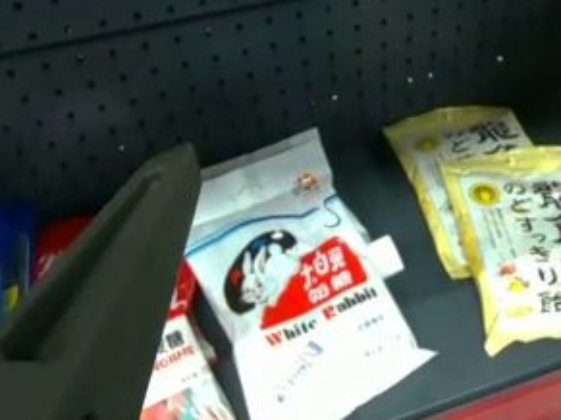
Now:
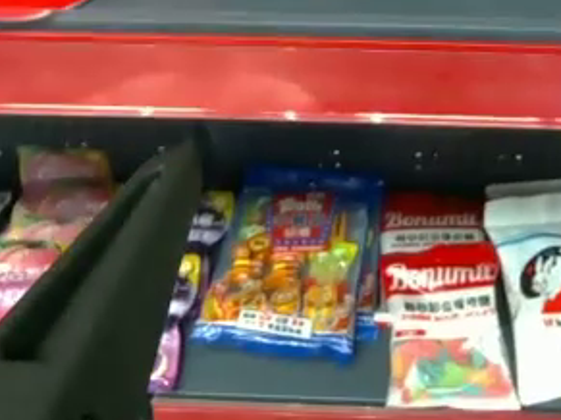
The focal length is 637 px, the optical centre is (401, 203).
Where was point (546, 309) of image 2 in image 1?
[268, 321]
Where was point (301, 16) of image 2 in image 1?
out of view
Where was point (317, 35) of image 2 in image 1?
out of view
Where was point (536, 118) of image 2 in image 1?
out of view
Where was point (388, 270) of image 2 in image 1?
hidden
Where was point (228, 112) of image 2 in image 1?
out of view
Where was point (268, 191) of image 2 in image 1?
out of view
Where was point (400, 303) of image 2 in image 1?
hidden
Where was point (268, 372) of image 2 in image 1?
out of view
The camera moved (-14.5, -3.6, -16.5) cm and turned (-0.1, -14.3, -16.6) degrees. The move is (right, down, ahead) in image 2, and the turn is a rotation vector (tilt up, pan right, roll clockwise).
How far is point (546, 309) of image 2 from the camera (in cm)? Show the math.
Match in image 1: (268, 321)
Lens distortion: small
Corrected for the turn = (268, 321) rotated by (0.1, 14.3, 16.6) degrees = (400, 298)
Parallax in x = 400 − 546 = -146 px
Pixels from centre = 400 − 401 = -1 px
Depth = (focal length × move right − pixels from centre × move ahead) ÷ parallax = (637 × (-14.5) − (-1) × (-16.5)) ÷ (-146) = (-9236.5 − 16.5) ÷ (-146) = -9253 ÷ (-146) = 63.4 cm
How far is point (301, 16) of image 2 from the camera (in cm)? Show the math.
Match in image 1: out of view, so can't triangulate
Estimated depth ≈ 30.8 cm
